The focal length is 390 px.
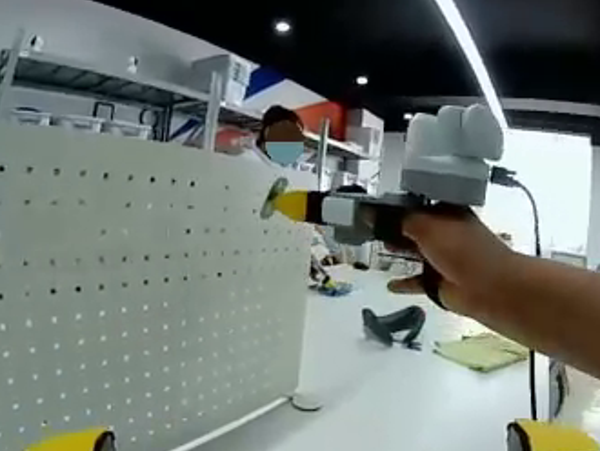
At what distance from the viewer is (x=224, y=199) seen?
1.464 feet

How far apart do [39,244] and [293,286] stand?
382 millimetres

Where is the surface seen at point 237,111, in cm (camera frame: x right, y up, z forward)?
(-51.0, 93.0, 302.1)

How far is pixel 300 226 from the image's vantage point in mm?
577

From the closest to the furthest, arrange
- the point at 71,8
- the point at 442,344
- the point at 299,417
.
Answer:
the point at 299,417 < the point at 442,344 < the point at 71,8

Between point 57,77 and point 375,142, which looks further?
point 375,142

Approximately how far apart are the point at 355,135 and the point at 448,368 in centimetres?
454.3

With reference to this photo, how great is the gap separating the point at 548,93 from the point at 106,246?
5.369 m

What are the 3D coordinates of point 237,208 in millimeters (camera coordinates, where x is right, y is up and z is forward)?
(-76, 21, 464)

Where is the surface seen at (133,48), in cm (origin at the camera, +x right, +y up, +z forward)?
(-134.6, 146.1, 269.0)

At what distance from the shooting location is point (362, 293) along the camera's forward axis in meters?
1.515

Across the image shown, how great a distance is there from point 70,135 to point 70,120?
2.024 meters

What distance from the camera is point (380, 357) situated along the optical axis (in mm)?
832

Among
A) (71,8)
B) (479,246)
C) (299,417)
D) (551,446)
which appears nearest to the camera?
(551,446)

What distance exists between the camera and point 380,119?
18.833ft

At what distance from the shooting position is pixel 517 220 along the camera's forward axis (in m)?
4.885

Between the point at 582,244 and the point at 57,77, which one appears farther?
the point at 582,244

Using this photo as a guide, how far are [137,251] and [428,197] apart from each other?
0.271 meters

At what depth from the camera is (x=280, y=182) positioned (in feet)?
1.168

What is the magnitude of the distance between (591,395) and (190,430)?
316.4 centimetres

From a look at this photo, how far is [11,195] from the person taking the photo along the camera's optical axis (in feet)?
0.808

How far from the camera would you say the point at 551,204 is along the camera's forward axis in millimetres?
4747

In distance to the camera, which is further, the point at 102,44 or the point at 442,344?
the point at 102,44
